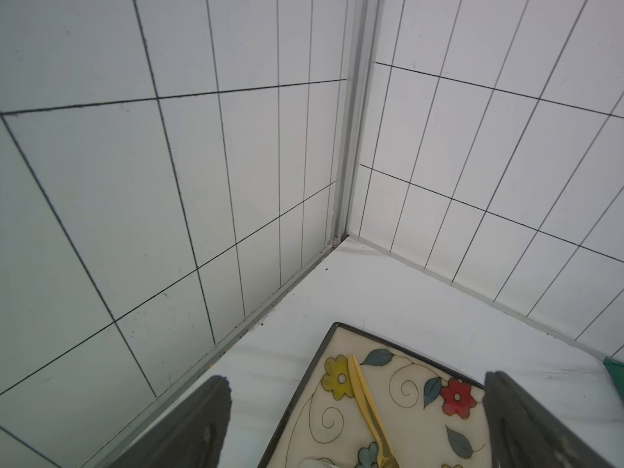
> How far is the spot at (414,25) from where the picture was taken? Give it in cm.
About 36.9 centimetres.
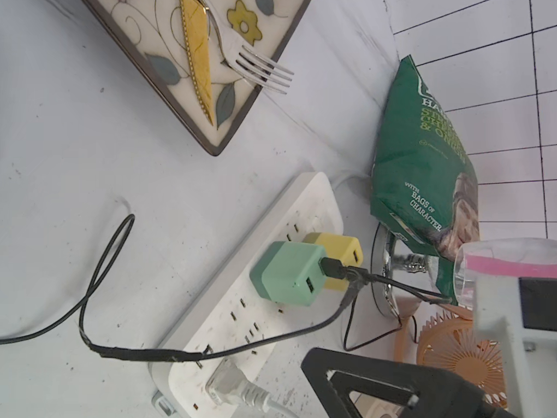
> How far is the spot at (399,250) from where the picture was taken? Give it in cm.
About 51.4 centimetres.
